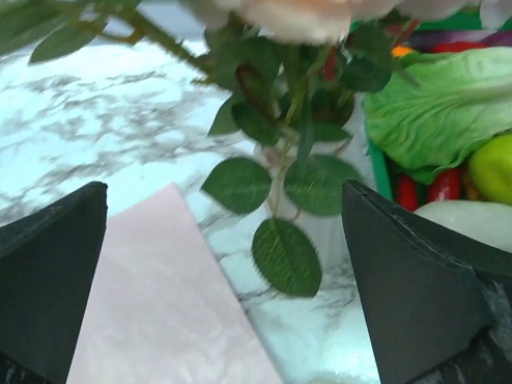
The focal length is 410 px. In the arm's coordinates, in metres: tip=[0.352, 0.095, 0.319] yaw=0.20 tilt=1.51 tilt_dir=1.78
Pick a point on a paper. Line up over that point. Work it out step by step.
Paper: pixel (166, 322)
Spot straight below the gripper: (289, 344)
Offset right in the image ≈ -0.125 m
Offset up in the image ≈ 0.025 m
Image right, in the arm's axes = (cos(yaw), sin(yaw)) = (cos(0.20), sin(0.20)) = (0.980, 0.199)
Image up, in the arm's axes = (-sin(yaw), cos(yaw)) = (-0.199, 0.980)
Move = offset right × image right + offset up × image up = -0.125 × (0.980, 0.199) + 0.025 × (-0.199, 0.980) = (-0.127, 0.000) m
Goal = tip + move = (0.352, 0.095) + (-0.127, 0.000) = (0.225, 0.095) m
Length of the move = √((-0.127)² + 0.000²) = 0.127 m
Already lined up (within 0.02 m)? 0.127 ≥ 0.02, so no
